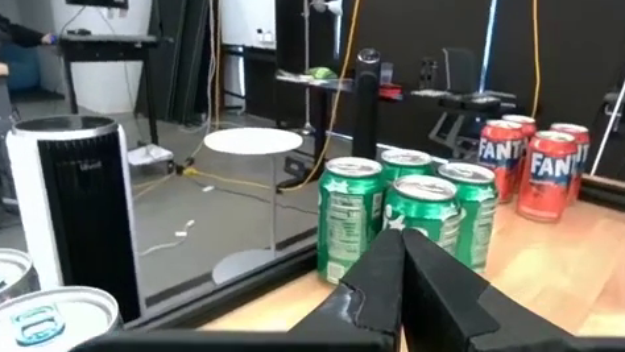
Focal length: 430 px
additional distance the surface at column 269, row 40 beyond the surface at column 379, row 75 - 197 cm.
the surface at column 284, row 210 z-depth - 282 cm.
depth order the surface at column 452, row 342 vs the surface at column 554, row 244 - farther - The surface at column 554, row 244.
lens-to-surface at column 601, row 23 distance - 233 cm.
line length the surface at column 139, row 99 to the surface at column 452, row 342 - 491 cm.
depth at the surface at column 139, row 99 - 456 cm.
